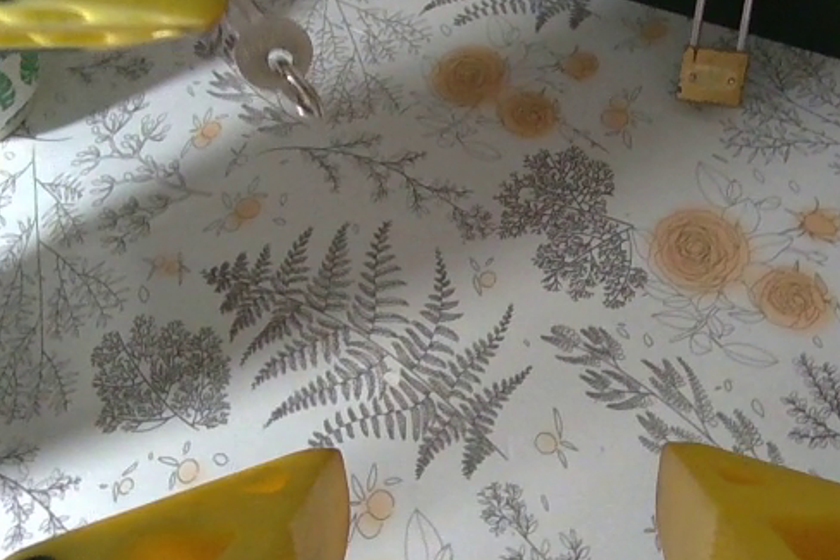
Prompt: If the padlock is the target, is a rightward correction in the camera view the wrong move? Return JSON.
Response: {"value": "no"}

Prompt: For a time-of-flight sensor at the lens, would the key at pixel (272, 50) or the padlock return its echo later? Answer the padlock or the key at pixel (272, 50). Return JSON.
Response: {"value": "the padlock"}

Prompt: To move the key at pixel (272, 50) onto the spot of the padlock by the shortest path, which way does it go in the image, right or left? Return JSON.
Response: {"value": "right"}

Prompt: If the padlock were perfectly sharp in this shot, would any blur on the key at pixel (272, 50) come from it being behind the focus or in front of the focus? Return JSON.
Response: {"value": "in front of the focus"}

